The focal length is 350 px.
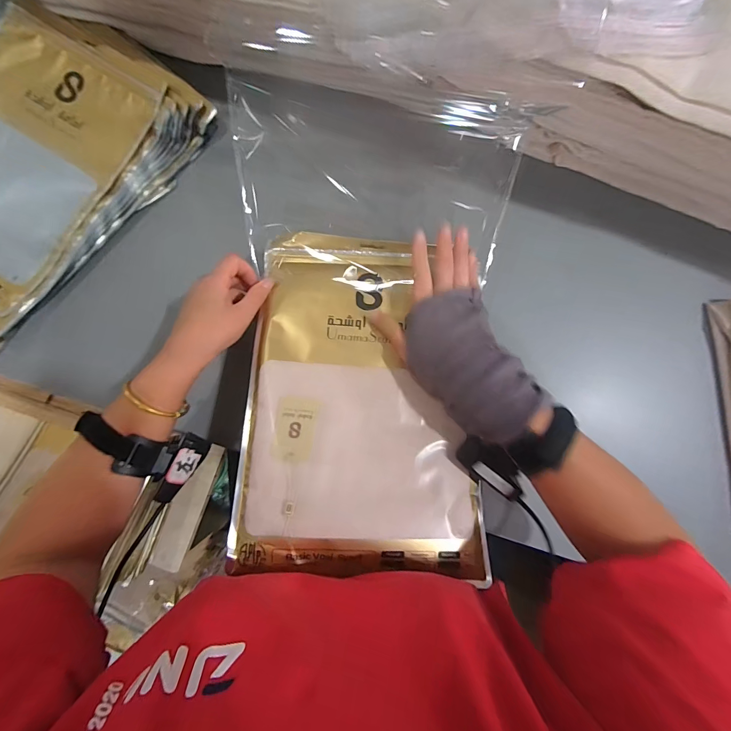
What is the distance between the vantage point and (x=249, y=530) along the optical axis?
31.9 centimetres

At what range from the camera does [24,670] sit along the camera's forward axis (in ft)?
0.670

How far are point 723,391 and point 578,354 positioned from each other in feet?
0.650

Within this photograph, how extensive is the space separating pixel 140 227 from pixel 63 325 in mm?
163

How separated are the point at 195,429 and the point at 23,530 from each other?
0.176 metres

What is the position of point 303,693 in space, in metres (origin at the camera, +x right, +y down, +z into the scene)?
(-0.033, 0.177, 0.189)

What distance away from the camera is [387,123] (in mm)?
463

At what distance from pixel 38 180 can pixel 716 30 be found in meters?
0.780

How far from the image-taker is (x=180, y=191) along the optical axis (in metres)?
0.483

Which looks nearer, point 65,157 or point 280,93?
point 280,93

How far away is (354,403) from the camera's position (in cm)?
36.7

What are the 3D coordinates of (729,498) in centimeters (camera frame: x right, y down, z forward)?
(45.9, 16.8, 44.2)

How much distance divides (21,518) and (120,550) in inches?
17.30

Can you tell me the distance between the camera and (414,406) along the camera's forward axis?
37.8cm

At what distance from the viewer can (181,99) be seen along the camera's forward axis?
456 mm

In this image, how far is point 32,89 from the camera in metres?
0.464

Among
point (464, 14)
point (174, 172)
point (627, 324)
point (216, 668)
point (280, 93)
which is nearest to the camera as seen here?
point (216, 668)

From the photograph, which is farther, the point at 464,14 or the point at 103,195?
the point at 103,195

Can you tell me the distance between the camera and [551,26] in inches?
12.19

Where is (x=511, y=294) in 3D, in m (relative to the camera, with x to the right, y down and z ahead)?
(0.283, -0.138, 0.678)

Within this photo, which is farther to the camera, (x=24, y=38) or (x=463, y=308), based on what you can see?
(x=24, y=38)

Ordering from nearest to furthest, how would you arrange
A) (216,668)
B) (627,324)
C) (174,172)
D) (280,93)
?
1. (216,668)
2. (280,93)
3. (174,172)
4. (627,324)

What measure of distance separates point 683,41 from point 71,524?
2.191ft
